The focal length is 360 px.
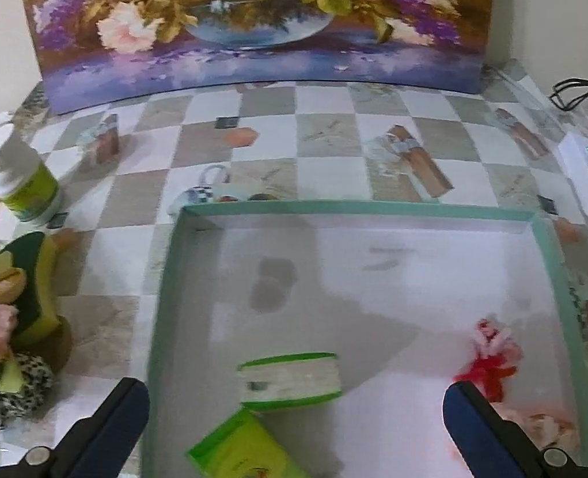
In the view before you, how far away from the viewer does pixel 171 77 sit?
15.44 inches

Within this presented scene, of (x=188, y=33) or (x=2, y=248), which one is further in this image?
(x=188, y=33)

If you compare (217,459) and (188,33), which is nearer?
(217,459)

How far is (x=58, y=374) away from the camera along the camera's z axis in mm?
212

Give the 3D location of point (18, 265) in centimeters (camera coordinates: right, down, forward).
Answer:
(-23.3, 1.6, 23.3)

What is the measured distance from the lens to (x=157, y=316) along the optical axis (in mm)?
207

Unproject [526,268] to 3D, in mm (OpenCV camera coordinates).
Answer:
(193, 20, 248)

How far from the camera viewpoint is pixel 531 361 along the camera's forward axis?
20.6 cm

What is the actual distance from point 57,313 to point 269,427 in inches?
7.69

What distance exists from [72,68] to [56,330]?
347 mm

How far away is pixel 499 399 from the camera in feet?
0.591

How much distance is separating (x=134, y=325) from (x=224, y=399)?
0.292ft

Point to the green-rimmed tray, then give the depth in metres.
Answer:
(421, 284), 0.244 metres

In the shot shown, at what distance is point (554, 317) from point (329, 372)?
199 millimetres

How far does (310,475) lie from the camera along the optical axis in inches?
6.89

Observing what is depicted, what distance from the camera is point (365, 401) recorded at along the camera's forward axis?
0.656 feet

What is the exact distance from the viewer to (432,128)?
0.344 meters
